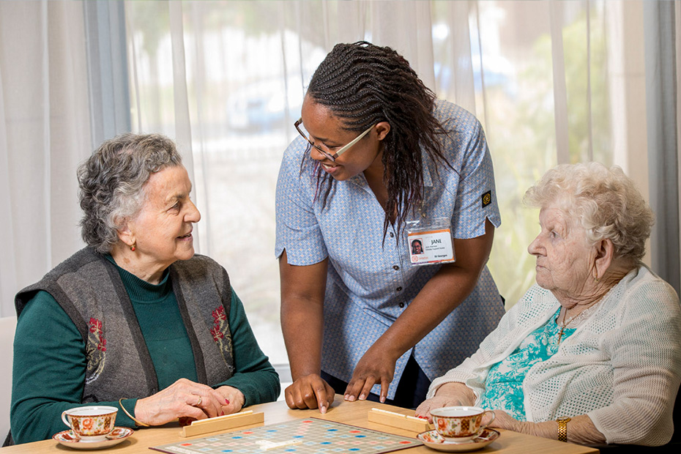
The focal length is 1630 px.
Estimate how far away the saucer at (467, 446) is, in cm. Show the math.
Edges: (416, 437), (499, 435)
Physical size ≈ 13.5 cm
Size in the image = √((499 − 416)² + (437 − 435)²) = 83 px
Depth = focal length × physical size ÷ size in the image = 1630 × 13.5 ÷ 83 = 265.1 cm
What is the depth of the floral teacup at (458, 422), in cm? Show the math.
Edges: (432, 421), (494, 416)
Physical size ≈ 10.2 cm
Size in the image = √((494 − 432)² + (421 − 416)²) = 62 px
Depth = focal length × physical size ÷ size in the image = 1630 × 10.2 ÷ 62 = 268.2 cm
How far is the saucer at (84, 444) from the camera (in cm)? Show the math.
Edges: (52, 438), (133, 433)
Physical size ≈ 13.5 cm
Size in the image = √((133 − 52)² + (438 − 433)²) = 81 px
Depth = focal length × physical size ÷ size in the image = 1630 × 13.5 ÷ 81 = 271.7 cm
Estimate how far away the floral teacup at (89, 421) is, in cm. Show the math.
Edges: (61, 417), (116, 417)
Physical size ≈ 9.2 cm
Size in the image = 116 − 61 = 55 px
Depth = focal length × physical size ÷ size in the image = 1630 × 9.2 ÷ 55 = 272.7 cm
